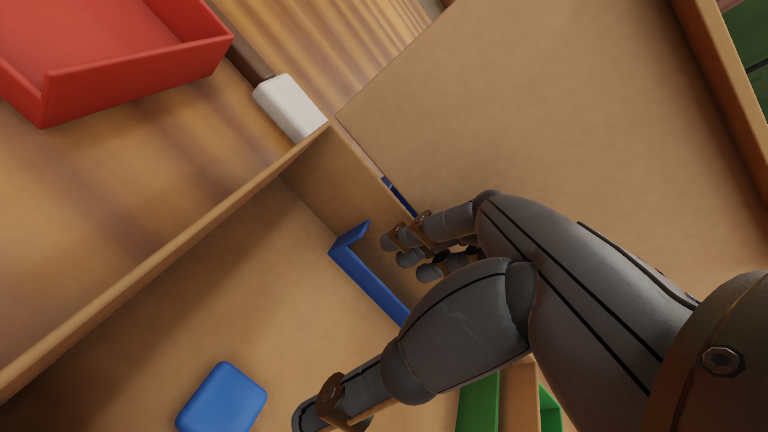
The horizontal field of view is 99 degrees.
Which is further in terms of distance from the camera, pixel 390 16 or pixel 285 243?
pixel 390 16

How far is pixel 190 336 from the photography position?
0.140 meters

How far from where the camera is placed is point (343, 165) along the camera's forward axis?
7.57 inches

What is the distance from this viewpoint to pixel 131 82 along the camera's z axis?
0.154 metres

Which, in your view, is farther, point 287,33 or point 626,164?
point 287,33

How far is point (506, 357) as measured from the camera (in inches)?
2.98

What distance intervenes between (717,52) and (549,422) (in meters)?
0.293

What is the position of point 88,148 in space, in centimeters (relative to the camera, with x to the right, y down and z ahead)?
(-13.0, -3.0, 14.5)

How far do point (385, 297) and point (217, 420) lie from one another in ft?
0.382

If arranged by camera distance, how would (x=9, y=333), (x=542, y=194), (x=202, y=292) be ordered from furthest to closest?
(x=542, y=194)
(x=202, y=292)
(x=9, y=333)

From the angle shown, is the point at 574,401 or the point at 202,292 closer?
the point at 574,401

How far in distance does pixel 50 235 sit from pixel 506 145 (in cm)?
19.7

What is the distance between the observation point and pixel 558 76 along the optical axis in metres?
0.146

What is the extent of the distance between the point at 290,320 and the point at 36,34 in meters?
0.175

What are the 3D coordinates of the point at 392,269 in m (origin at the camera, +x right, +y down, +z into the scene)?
(0.006, 0.037, 0.228)

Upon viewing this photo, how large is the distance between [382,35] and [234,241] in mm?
401

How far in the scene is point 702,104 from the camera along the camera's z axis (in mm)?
139

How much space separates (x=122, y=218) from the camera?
14.3 centimetres

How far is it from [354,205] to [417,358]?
13.3 centimetres

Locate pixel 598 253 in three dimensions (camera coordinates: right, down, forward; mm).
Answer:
(46, 8, 70)

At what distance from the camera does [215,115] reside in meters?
0.202

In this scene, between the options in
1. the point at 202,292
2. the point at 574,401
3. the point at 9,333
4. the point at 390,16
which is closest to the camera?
the point at 574,401

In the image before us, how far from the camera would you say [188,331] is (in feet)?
0.461
